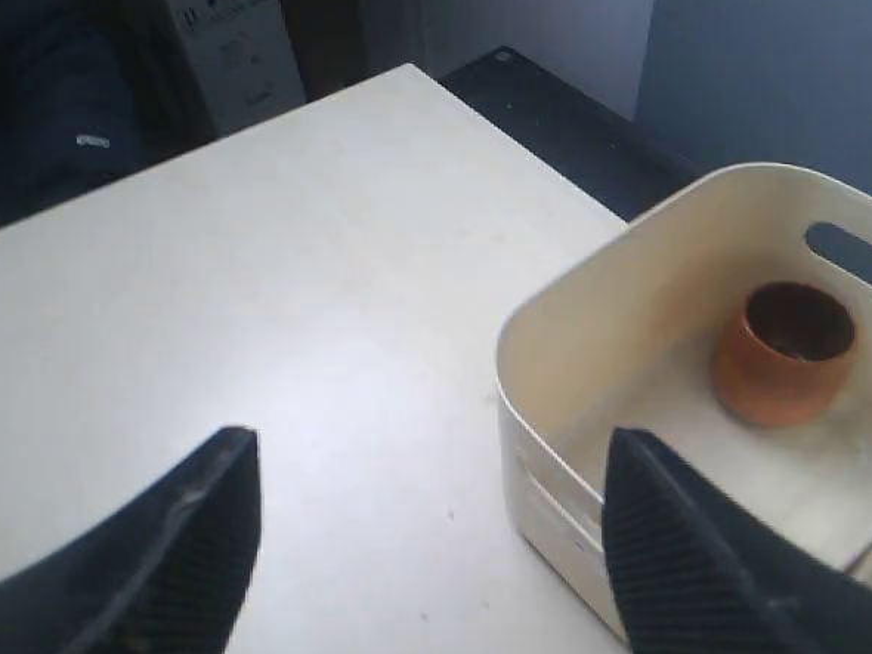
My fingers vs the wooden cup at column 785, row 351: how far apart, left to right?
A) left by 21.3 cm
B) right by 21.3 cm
B)
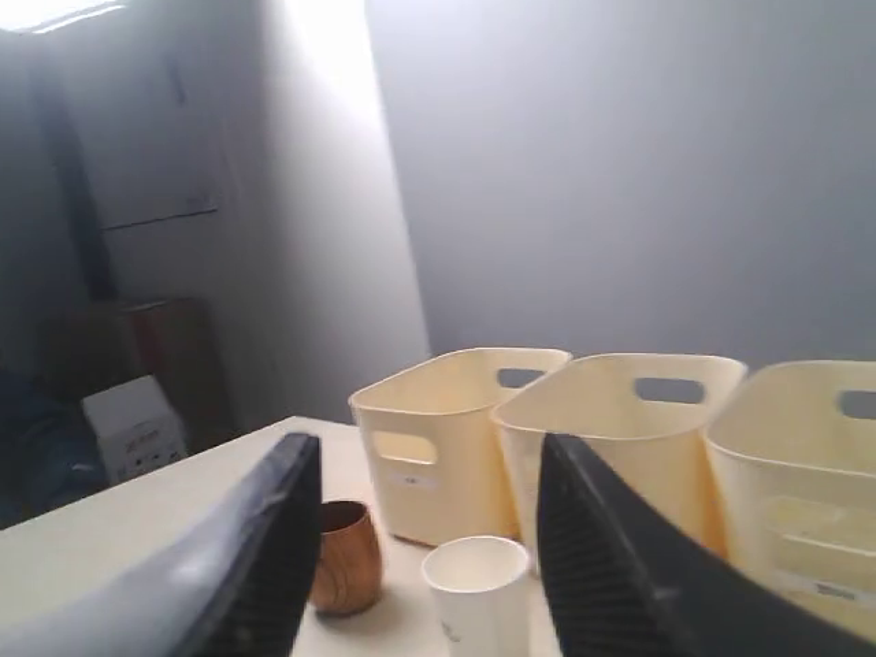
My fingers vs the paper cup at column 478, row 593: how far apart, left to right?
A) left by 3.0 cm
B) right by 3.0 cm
B)
